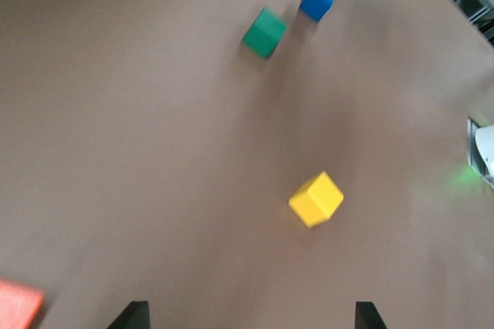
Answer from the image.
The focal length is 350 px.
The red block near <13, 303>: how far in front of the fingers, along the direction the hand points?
9.8 cm

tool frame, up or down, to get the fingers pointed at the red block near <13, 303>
Down

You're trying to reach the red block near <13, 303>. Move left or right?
Left

